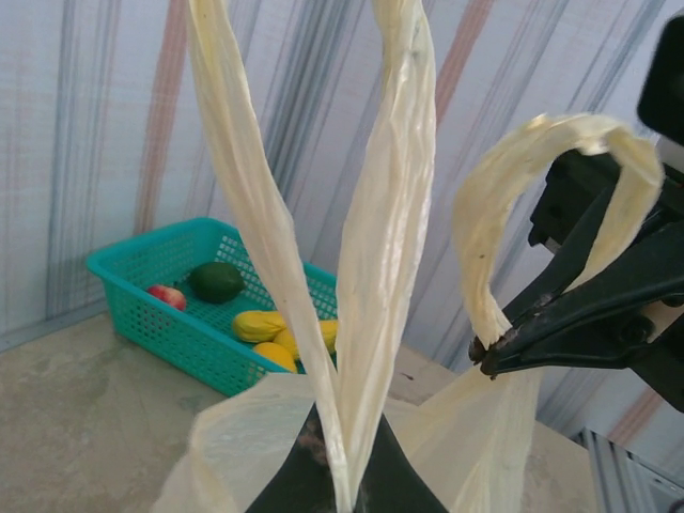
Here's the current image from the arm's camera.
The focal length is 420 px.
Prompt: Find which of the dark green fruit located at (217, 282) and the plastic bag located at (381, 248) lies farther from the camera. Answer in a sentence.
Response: For the dark green fruit located at (217, 282) versus the plastic bag located at (381, 248), the deeper object is the dark green fruit.

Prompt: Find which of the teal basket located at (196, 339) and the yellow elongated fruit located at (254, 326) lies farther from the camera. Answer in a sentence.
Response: For the teal basket located at (196, 339) versus the yellow elongated fruit located at (254, 326), the deeper object is the yellow elongated fruit.

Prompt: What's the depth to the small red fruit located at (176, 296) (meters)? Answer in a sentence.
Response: The depth of the small red fruit located at (176, 296) is 0.578 meters.

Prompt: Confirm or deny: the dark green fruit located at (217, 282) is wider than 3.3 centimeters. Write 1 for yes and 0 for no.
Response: 1

